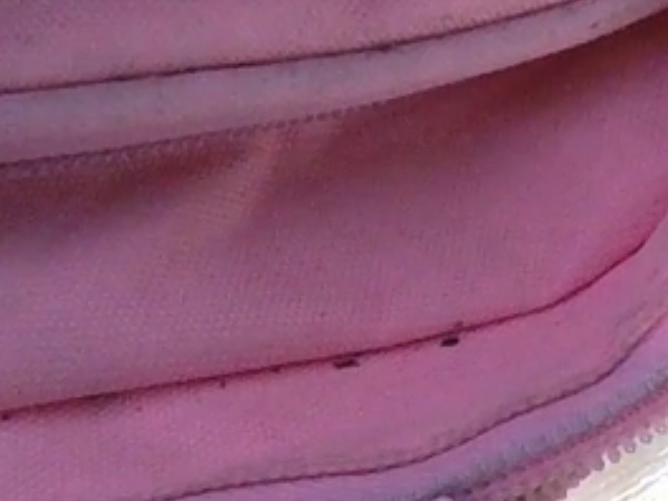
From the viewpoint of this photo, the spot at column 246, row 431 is 0.100m away.
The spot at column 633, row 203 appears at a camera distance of 0.112m.
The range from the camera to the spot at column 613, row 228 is 0.112m.
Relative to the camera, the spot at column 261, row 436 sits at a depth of 0.099m.
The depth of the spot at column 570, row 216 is 0.113m.
